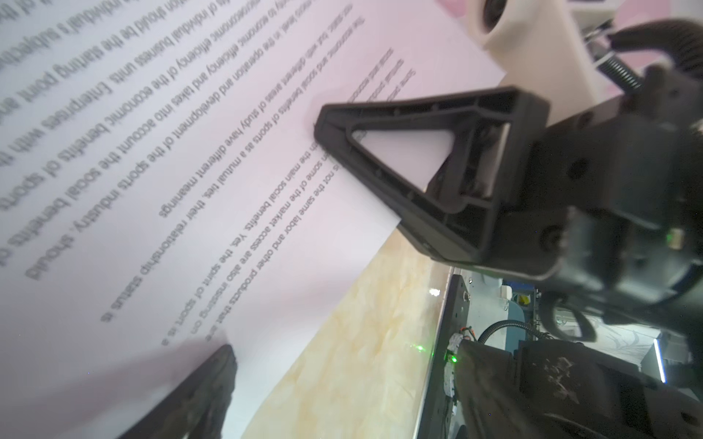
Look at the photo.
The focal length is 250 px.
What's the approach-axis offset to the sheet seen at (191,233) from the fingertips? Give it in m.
Approximately 0.014 m
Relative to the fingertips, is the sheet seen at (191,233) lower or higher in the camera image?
Higher
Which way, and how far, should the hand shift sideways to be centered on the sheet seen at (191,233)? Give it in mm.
Left 52 mm
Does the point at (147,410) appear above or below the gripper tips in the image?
Below
